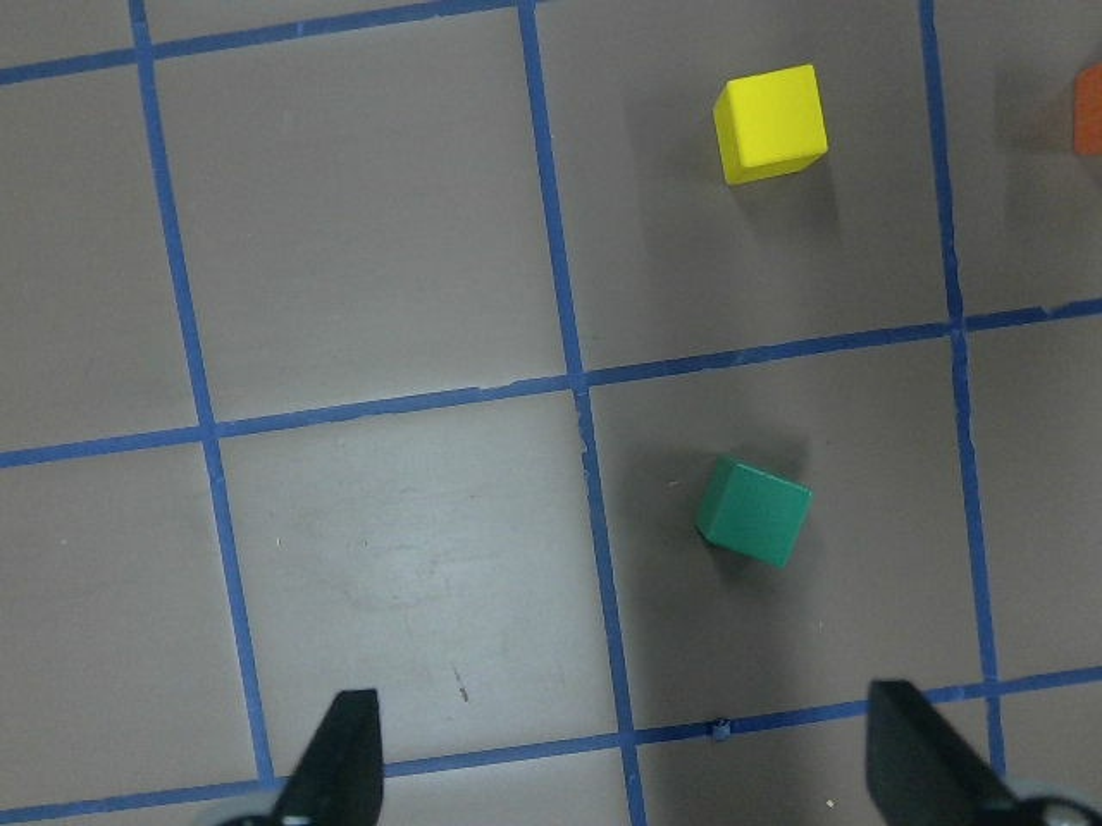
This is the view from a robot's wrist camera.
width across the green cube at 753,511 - 2.4 inches
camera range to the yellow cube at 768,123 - 17.6 inches
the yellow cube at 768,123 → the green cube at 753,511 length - 8.6 inches
